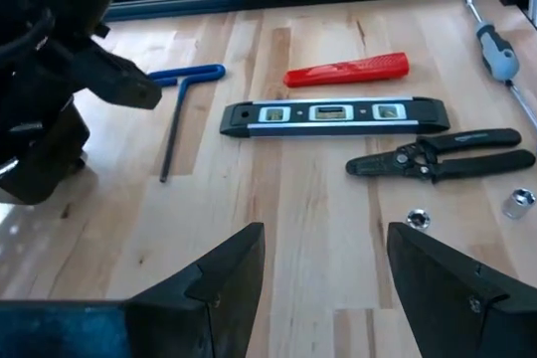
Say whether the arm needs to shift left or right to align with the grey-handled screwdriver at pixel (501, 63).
To center on the grey-handled screwdriver at pixel (501, 63), the arm must translate right.
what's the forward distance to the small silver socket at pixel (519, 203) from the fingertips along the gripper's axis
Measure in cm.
In the gripper's forward direction, the gap from the tips to the small silver socket at pixel (519, 203) measures 13.0 cm.
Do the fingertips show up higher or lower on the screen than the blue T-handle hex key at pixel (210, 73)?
The fingertips are lower in the picture.
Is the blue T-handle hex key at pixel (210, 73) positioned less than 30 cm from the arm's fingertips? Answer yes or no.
no
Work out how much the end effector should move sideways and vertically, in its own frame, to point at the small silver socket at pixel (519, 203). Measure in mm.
The in-plane displacement from the gripper axis to the small silver socket at pixel (519, 203) amounts to 158 mm right and 44 mm down.
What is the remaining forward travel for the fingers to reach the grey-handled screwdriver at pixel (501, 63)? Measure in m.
The along-axis distance from the fingertips to the grey-handled screwdriver at pixel (501, 63) works out to 0.262 m.
